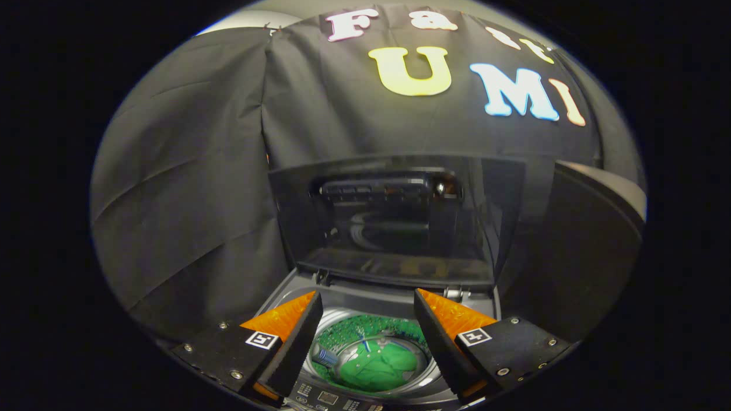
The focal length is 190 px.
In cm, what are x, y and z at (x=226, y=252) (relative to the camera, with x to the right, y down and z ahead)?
(-49.0, 18.1, 52.2)

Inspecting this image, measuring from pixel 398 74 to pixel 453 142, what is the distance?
0.373m

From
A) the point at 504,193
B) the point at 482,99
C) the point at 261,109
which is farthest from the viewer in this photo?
the point at 261,109

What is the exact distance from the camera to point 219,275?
48.1cm

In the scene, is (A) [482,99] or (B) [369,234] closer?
(B) [369,234]

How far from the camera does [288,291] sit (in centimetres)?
28.6

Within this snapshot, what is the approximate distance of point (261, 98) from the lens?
0.580 meters

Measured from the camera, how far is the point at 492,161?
16.6cm

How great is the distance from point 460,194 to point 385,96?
23.81 inches

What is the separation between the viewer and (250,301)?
1.838 feet

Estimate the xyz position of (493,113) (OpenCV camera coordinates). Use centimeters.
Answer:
(48.4, -41.5, 52.5)

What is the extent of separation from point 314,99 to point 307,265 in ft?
2.190

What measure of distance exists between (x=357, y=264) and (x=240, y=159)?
58.6 cm

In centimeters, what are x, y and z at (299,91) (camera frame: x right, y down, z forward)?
(-26.2, -51.8, 59.4)

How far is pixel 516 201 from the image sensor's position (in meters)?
0.169

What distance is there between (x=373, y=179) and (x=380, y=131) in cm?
50.3

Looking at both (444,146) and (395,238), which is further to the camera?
(444,146)

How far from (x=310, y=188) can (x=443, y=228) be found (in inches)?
7.55

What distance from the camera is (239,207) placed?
573mm

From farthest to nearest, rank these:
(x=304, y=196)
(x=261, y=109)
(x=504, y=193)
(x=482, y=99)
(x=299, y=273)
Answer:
1. (x=261, y=109)
2. (x=482, y=99)
3. (x=299, y=273)
4. (x=304, y=196)
5. (x=504, y=193)

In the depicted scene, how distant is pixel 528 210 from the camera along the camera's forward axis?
0.588m

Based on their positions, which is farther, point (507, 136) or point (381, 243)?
point (507, 136)

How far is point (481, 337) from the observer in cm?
5.5
